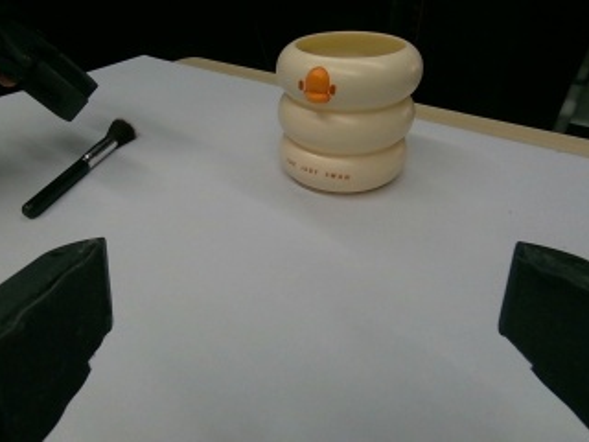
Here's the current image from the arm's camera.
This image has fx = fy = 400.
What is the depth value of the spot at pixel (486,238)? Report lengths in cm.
~26.6 centimetres.

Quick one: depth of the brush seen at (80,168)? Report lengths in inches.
~13.1 inches.

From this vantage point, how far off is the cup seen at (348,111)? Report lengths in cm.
~26.6 centimetres.

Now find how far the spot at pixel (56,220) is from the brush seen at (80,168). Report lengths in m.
~0.064 metres.

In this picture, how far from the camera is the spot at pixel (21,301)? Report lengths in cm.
~6.0 centimetres.

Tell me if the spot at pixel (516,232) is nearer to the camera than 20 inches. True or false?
True.

